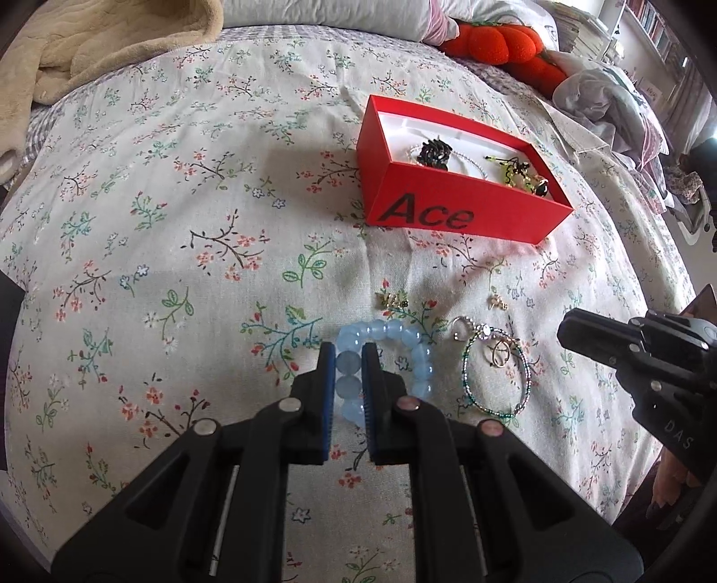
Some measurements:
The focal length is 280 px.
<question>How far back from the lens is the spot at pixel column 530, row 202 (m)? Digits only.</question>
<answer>0.167</answer>
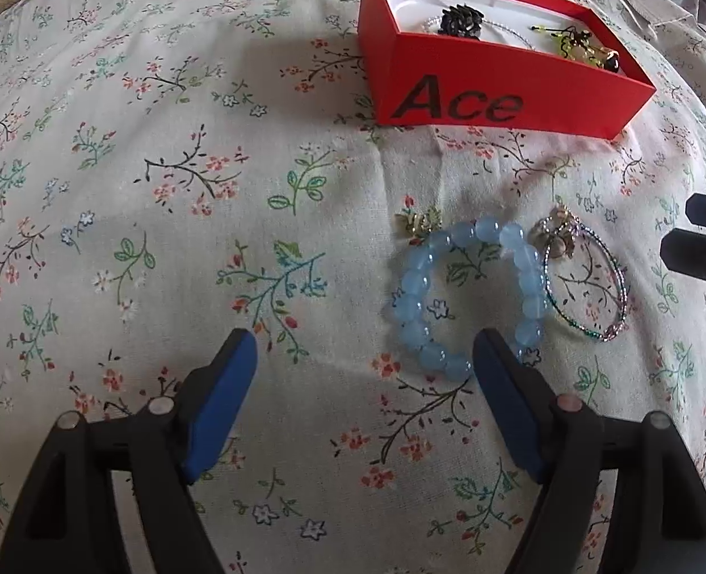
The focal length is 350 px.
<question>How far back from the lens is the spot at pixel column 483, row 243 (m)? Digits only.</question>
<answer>0.148</answer>
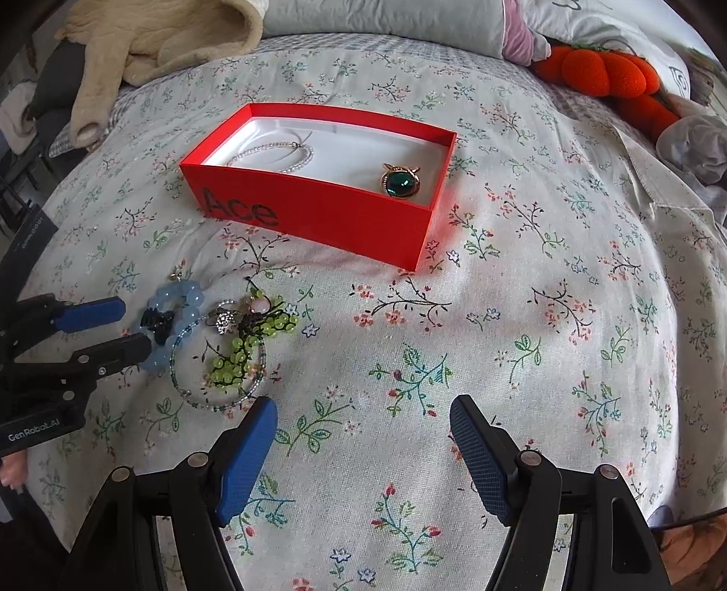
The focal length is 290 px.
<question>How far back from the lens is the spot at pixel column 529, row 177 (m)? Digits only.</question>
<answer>0.237</answer>
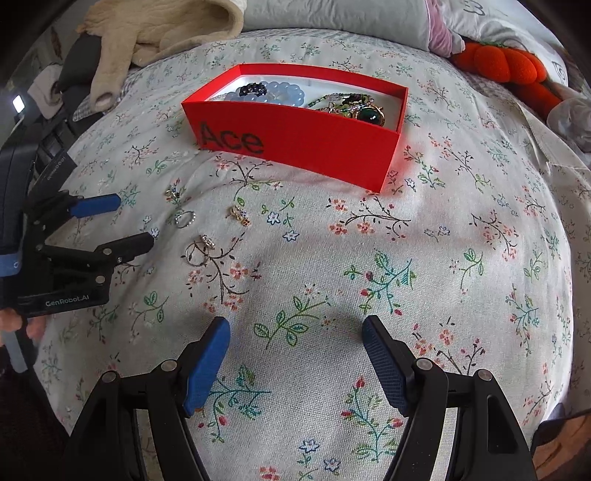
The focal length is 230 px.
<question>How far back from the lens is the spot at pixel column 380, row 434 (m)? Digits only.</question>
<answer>0.089</answer>
